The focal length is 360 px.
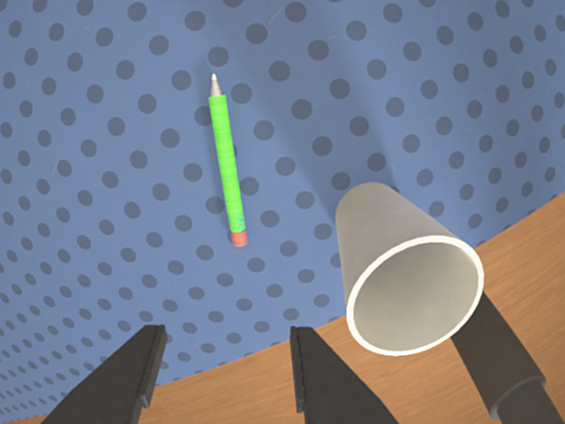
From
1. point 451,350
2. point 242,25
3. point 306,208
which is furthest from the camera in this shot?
point 451,350

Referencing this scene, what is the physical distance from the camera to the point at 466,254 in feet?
0.542

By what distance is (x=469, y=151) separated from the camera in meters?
0.245

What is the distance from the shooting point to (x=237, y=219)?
0.249 meters

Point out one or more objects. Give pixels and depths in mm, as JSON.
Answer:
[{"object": "cup", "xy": [407, 281], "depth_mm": 225}, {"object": "pen", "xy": [227, 162], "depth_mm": 232}]

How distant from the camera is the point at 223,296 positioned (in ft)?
0.947

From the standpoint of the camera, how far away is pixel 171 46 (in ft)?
0.688

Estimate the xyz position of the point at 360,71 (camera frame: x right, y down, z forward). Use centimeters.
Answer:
(5.3, -9.2, 22.2)

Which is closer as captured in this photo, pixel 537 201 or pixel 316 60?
pixel 316 60

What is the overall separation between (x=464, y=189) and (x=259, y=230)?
0.164m

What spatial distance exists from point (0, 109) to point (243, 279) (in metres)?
0.246

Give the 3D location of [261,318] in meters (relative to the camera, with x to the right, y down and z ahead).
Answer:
(-0.017, 0.092, 0.299)

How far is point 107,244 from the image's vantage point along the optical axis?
0.874 ft

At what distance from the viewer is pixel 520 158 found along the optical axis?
0.814 feet

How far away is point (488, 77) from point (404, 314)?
0.589 feet

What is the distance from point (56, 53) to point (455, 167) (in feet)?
1.009

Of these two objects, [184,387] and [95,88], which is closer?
[95,88]

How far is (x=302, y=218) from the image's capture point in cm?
26.3
